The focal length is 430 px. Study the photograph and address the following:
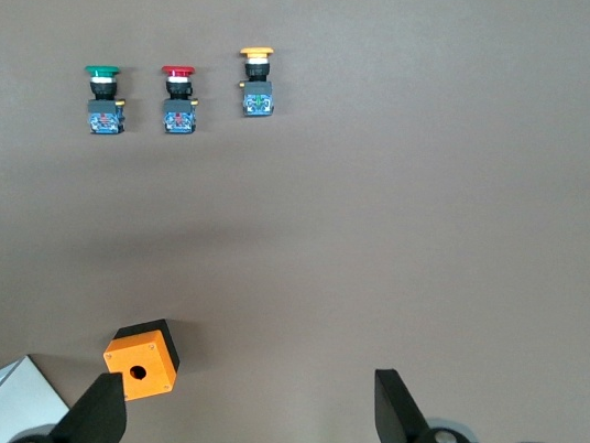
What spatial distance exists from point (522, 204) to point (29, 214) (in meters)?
0.668

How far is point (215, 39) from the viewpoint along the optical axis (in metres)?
0.508

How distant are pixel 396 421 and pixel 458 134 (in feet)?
1.671

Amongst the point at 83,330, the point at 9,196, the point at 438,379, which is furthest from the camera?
the point at 438,379

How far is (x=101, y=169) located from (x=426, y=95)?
427 millimetres

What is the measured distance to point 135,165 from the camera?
542mm

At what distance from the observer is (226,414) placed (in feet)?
2.155

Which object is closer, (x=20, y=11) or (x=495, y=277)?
(x=20, y=11)

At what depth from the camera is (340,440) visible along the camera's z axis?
0.687m

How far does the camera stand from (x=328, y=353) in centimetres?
64.0

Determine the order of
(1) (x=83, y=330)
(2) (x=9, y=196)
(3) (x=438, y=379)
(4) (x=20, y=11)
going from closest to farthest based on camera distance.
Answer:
(4) (x=20, y=11), (2) (x=9, y=196), (1) (x=83, y=330), (3) (x=438, y=379)

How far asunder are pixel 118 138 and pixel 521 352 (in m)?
0.663

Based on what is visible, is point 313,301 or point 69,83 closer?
point 69,83

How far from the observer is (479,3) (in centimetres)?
52.2

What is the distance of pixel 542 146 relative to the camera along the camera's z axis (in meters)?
0.577

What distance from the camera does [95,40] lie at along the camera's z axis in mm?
498

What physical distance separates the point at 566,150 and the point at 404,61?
0.255 m

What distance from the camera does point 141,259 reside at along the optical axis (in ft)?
1.892

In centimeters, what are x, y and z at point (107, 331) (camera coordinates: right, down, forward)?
(-27.1, 15.8, 60.1)

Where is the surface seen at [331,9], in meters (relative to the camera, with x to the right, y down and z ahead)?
(0.044, -0.254, 0.510)

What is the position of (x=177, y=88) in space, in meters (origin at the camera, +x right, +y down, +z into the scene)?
(-0.137, -0.155, 0.493)

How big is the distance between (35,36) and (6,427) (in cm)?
47.7

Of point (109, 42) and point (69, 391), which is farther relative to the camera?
point (69, 391)
